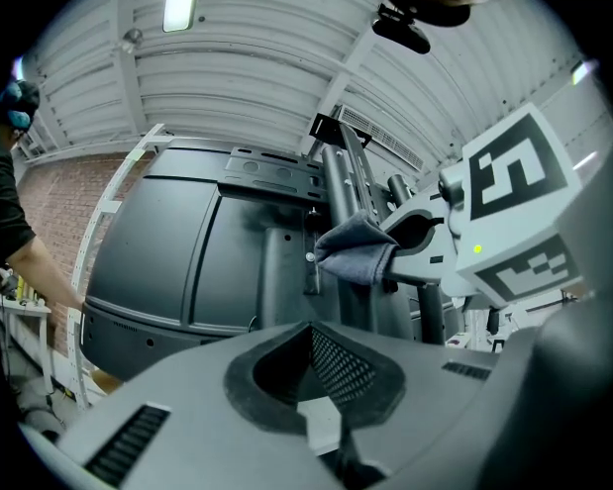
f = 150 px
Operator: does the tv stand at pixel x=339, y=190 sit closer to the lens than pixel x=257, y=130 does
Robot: Yep.
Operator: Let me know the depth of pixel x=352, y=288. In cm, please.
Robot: 18.8
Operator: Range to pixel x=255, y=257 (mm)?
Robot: 278
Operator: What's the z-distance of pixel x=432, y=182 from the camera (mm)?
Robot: 1775
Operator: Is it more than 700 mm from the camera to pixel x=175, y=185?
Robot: Nope.
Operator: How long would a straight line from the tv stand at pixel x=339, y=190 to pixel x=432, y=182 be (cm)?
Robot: 253.5
